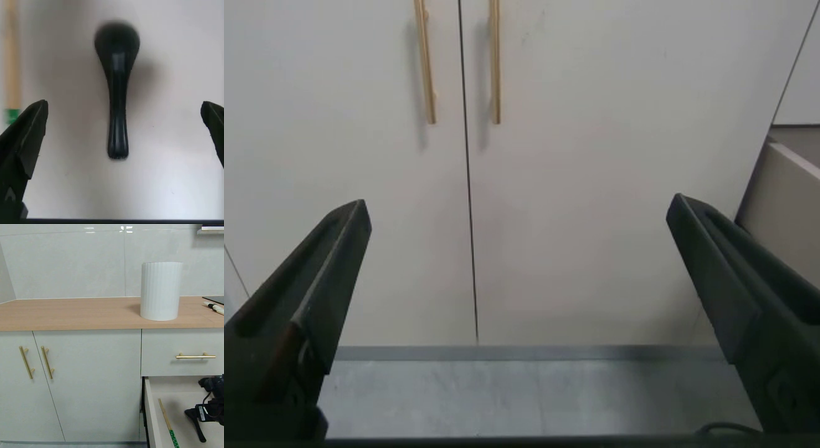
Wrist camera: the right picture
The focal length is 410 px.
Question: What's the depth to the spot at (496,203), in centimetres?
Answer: I'd say 59 cm.

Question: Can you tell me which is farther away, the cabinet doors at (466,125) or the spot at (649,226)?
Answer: The spot at (649,226) is the more distant one.

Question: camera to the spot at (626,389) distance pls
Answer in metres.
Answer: It's 0.83 m away.

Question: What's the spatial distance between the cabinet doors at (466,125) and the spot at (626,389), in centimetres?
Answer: The distance is about 63 cm.

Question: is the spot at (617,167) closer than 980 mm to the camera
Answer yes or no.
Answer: Yes

